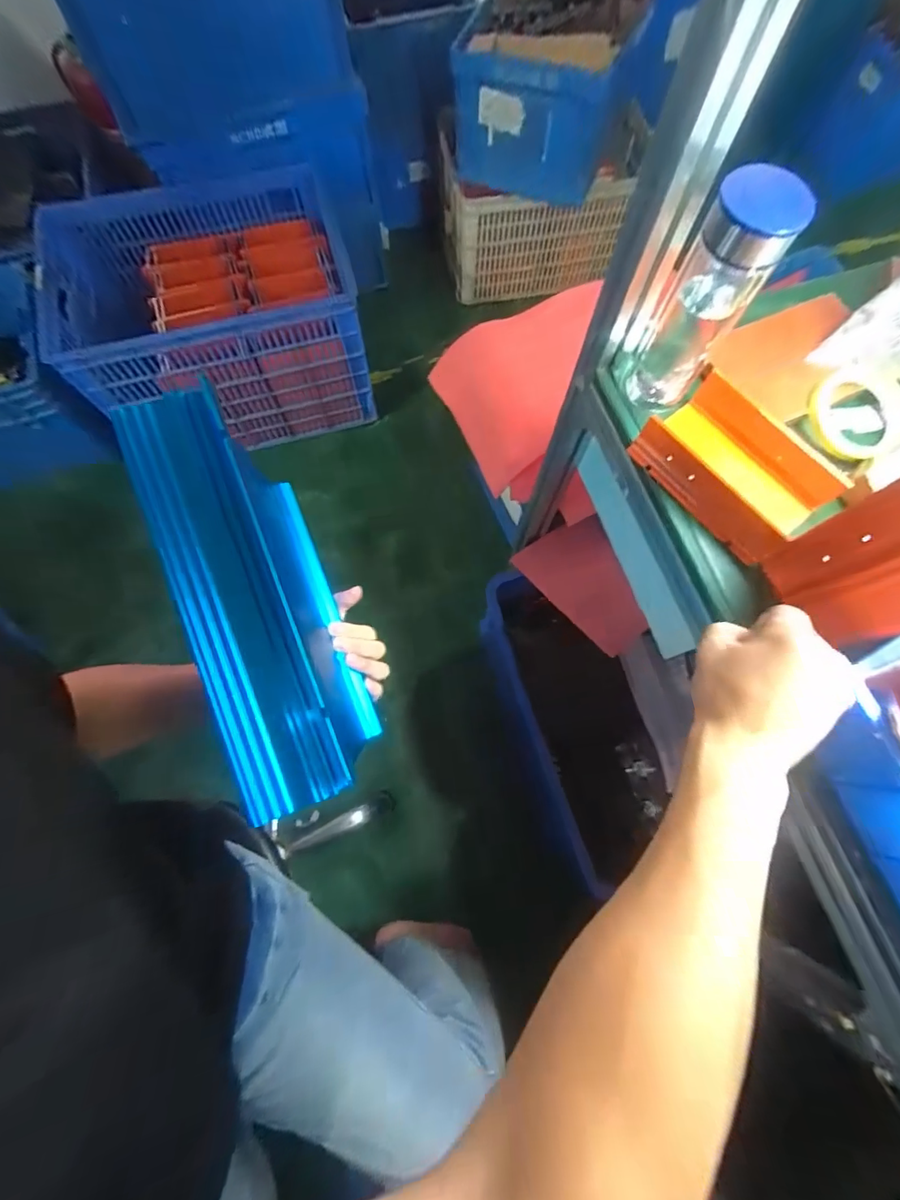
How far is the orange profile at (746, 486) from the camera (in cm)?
44.2
